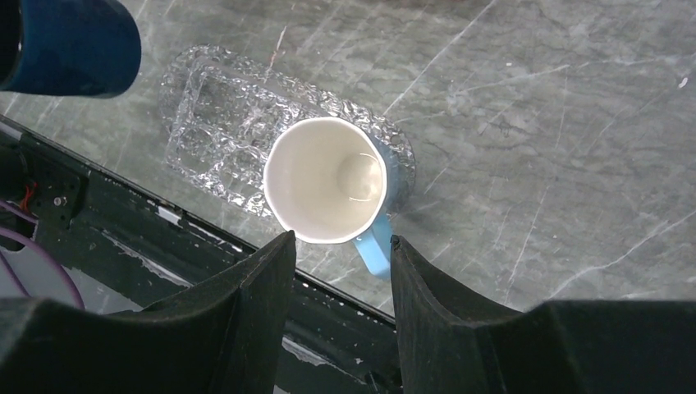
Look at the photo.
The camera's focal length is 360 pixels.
[request] How far does the hand need to go straight ahead to be even with the light mug at column 331, row 167? Roughly is fine.
[reply] 14 cm
[request] How far ahead of your fingertips is the dark blue mug at column 68, row 38, counting only the way the gripper faces? Roughly is fine.
[reply] 15 cm
[request] how far left or right do the fingers have to go to be in line with the dark blue mug at column 68, row 38
Roughly is fine.
[reply] left: 19 cm
[request] left or right to line up w/ the light mug at column 331, row 167?
[reply] left
